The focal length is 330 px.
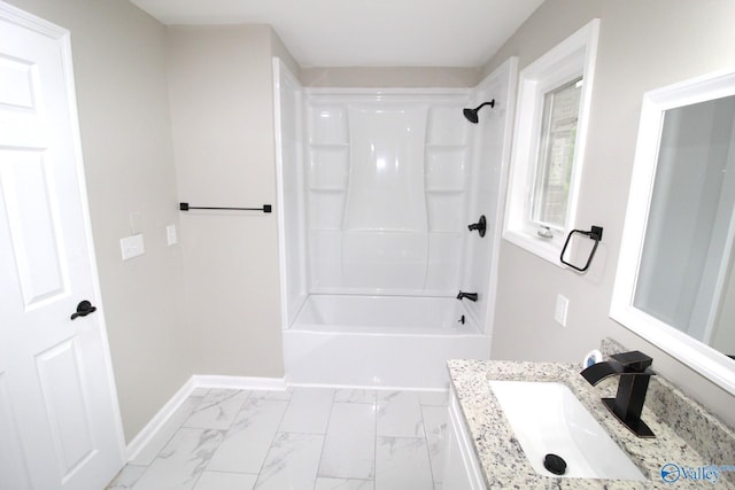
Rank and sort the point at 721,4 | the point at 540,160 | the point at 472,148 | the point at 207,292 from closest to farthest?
the point at 721,4, the point at 540,160, the point at 207,292, the point at 472,148

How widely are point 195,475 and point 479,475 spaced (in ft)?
5.19

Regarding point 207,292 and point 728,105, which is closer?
point 728,105

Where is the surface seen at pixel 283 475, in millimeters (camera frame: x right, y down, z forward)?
(-441, 1206, 1711)

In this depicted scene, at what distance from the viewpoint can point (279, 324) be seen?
232 centimetres

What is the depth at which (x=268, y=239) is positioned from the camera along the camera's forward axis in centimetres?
219

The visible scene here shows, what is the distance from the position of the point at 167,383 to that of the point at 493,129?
282 cm

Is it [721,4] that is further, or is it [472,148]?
[472,148]

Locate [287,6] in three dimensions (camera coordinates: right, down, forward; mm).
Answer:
(-418, -1252, 1716)

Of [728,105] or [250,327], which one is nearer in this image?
[728,105]

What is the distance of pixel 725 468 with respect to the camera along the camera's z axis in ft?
2.43

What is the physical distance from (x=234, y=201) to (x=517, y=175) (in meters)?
1.78

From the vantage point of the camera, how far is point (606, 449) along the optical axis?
90 cm

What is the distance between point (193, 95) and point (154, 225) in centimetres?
83

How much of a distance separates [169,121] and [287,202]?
2.85 ft

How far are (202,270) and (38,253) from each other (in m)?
0.97

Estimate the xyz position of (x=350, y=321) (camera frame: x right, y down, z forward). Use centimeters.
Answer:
(-16, 73, 311)

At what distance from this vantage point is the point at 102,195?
157 cm

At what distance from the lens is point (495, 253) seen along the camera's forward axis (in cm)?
222

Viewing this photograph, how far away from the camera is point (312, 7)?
1.72 meters

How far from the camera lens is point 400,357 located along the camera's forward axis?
2.36m

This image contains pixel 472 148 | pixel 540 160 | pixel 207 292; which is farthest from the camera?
pixel 472 148

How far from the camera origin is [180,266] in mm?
2217
